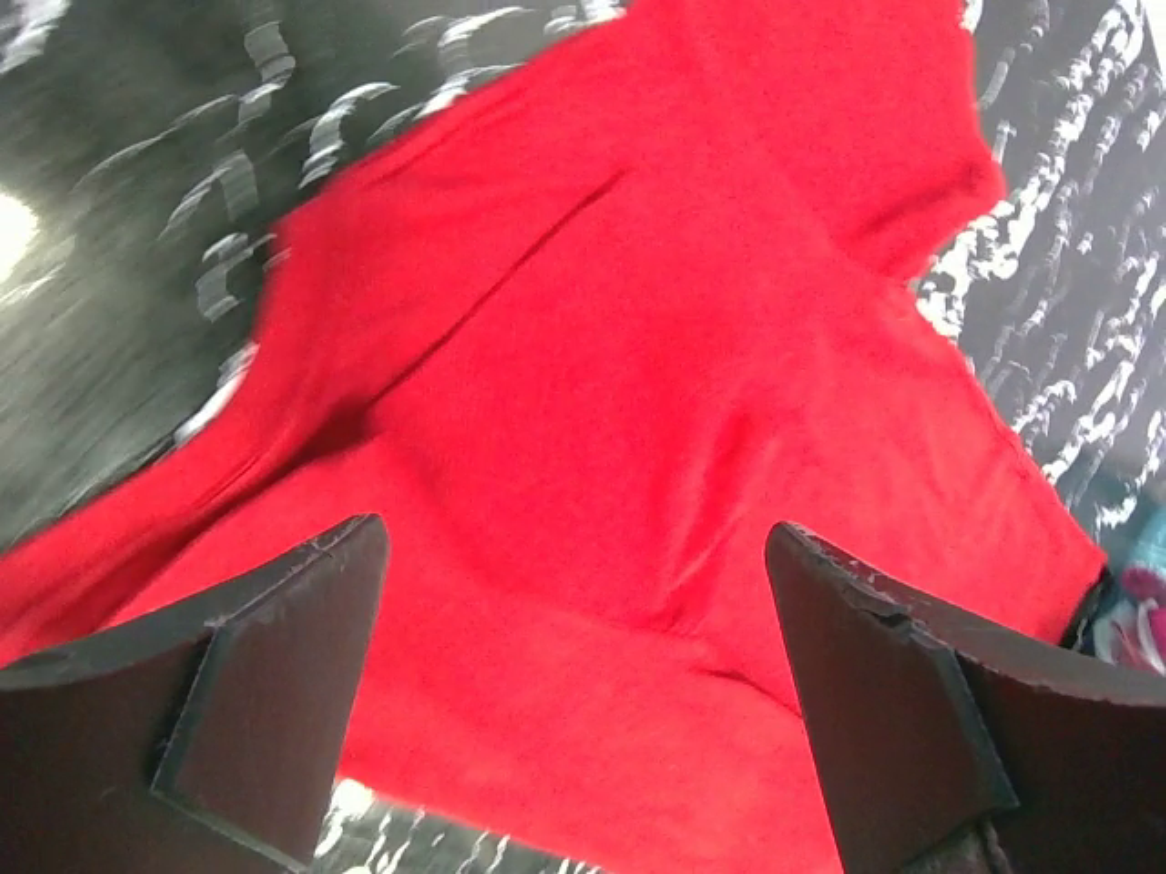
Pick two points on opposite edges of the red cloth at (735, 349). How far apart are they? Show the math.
True span: about 46.5 cm
Edges: (373, 785), (969, 70)
Apparent span = sqrt((969 - 373)^2 + (785 - 70)^2) = 931 px
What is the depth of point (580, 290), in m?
0.293
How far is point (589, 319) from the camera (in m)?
0.298
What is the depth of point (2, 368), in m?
0.203
